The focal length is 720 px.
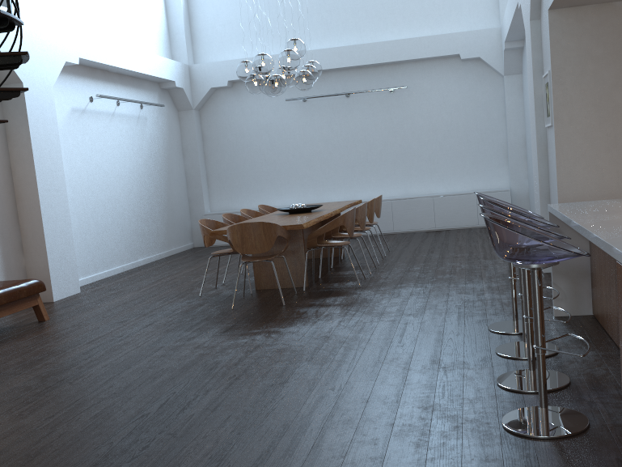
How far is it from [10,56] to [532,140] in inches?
203

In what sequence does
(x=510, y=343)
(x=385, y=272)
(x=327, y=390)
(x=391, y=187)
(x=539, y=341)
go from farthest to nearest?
(x=391, y=187) → (x=385, y=272) → (x=510, y=343) → (x=327, y=390) → (x=539, y=341)

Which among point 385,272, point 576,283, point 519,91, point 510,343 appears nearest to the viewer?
point 510,343

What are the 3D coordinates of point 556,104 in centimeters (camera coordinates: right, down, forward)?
(223, -118, 649)

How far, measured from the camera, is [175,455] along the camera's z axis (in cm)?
342

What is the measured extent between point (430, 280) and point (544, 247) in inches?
179

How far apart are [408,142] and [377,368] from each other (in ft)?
29.1

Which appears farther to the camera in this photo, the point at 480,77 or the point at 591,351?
the point at 480,77

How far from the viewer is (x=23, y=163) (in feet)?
27.8

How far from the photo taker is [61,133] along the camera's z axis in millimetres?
9577

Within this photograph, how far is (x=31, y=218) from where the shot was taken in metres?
8.52

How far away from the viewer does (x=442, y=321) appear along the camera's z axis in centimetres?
561

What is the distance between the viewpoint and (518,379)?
3.95 m

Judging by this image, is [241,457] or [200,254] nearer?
[241,457]

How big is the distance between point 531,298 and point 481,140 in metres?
9.17

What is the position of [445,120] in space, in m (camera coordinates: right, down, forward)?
(2.39, -2.01, 12.74)

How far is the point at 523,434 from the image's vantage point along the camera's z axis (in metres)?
3.19

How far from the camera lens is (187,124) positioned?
13.5 metres

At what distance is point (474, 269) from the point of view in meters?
7.95

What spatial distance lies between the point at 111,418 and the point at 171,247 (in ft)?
28.7

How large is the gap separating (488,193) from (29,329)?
26.2ft

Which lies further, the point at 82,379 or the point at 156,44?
the point at 156,44

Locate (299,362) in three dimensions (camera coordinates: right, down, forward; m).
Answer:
(-0.08, 0.87, 4.82)
